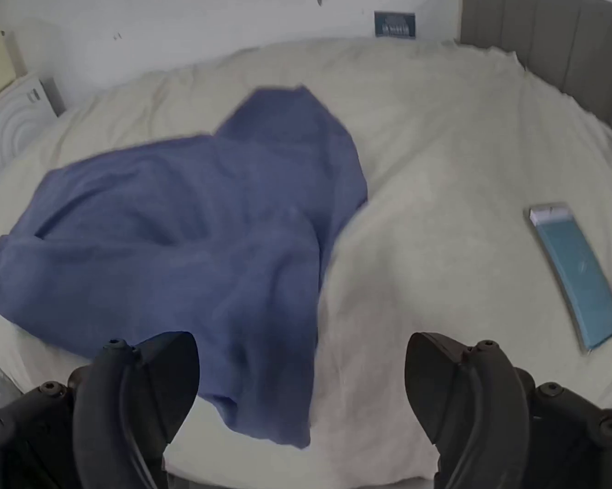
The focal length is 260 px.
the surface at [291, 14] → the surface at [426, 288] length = 1.122 m
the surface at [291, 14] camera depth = 0.772 m
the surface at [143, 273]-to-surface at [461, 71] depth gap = 0.196 m
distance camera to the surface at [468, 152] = 0.275 m
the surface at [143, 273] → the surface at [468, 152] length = 0.402 m
